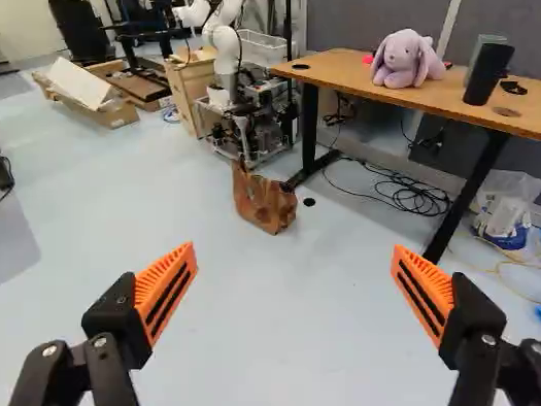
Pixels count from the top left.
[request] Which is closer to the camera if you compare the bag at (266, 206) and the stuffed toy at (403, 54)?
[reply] The stuffed toy
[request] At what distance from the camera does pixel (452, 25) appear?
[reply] 98.8 cm
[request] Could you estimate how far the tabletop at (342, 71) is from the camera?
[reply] 104.6 cm
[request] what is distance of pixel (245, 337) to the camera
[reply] 93.3 cm
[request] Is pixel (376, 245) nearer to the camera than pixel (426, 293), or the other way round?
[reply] Pixel (426, 293)
